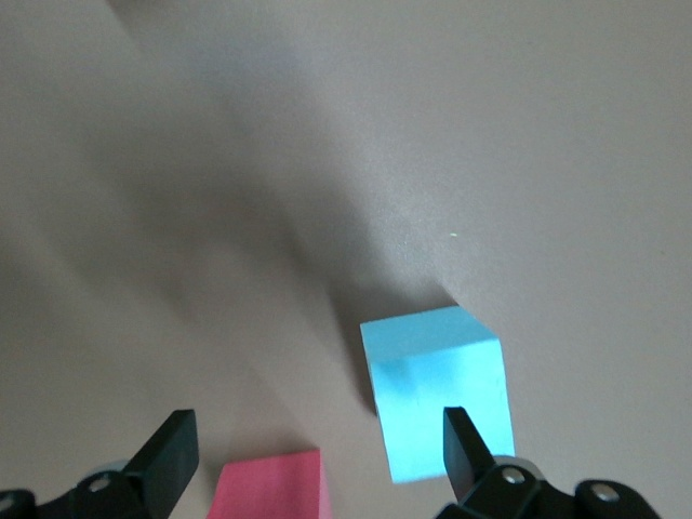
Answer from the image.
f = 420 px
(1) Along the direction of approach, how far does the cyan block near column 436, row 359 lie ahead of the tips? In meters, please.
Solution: 0.020 meters
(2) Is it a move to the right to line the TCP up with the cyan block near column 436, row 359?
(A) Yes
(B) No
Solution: A
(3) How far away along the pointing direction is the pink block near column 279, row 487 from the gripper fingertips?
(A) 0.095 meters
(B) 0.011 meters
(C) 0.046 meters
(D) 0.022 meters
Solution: C
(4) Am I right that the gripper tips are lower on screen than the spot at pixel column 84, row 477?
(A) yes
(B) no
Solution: B
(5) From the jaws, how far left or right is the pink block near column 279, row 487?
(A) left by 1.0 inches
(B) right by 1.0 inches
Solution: A
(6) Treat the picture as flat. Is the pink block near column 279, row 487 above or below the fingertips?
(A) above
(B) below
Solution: B
